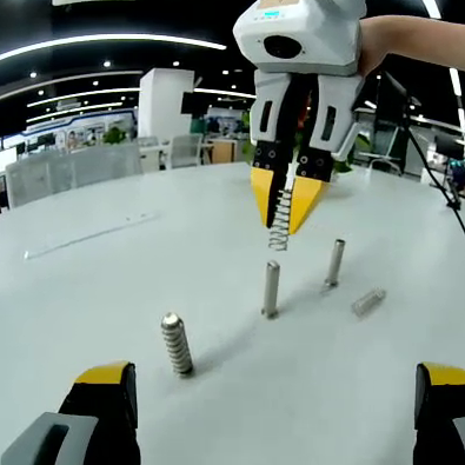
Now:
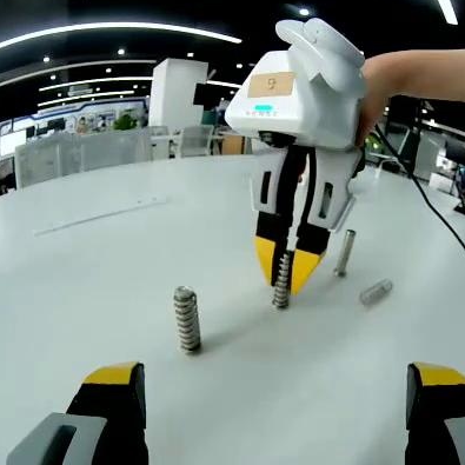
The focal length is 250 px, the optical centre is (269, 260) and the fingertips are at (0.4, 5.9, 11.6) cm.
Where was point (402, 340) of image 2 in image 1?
[398, 345]
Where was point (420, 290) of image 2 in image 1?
[415, 292]
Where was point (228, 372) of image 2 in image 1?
[223, 392]
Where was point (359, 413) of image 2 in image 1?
[357, 424]
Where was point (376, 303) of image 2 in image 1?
[370, 311]
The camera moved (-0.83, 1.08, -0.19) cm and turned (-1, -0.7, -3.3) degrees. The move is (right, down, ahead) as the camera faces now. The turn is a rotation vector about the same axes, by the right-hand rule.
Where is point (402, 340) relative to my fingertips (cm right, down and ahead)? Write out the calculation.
Same point in image 1: (398, 345)
Lens distortion: too large to triangulate
Estimated depth ≈ 21.0 cm
Right of the camera ≈ 12.9 cm
Down from the camera ≈ 7.9 cm
Offset = (right, down, depth) - fingertips = (12.9, 7.9, 21.0) - (0.4, 5.9, 11.6) = (12.5, 2.0, 9.4) cm
Between the fingers? no
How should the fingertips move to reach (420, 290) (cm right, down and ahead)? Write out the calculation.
Same point in image 1: (415, 292)
Lens distortion: too large to triangulate
Estimated depth ≈ 29.3 cm
Right of the camera ≈ 20.5 cm
Down from the camera ≈ 4.1 cm
Offset = (right, down, depth) - fingertips = (20.5, 4.1, 29.3) - (0.4, 5.9, 11.6) = (20.1, -1.8, 17.7) cm
Between the fingers? no
